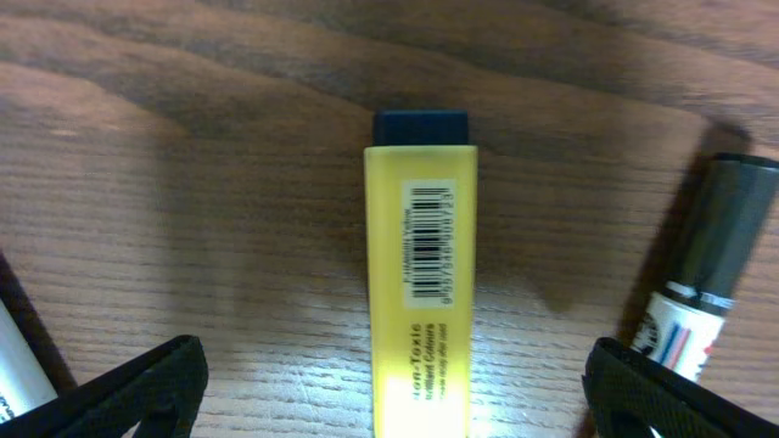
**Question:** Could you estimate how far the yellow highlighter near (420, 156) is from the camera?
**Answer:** ~8.8 cm

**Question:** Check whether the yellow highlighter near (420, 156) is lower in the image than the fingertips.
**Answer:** no

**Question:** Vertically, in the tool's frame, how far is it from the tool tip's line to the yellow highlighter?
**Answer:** up by 4.6 cm

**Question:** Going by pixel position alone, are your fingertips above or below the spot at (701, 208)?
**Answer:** below

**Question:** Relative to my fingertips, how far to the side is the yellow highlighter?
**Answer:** right by 0.7 cm

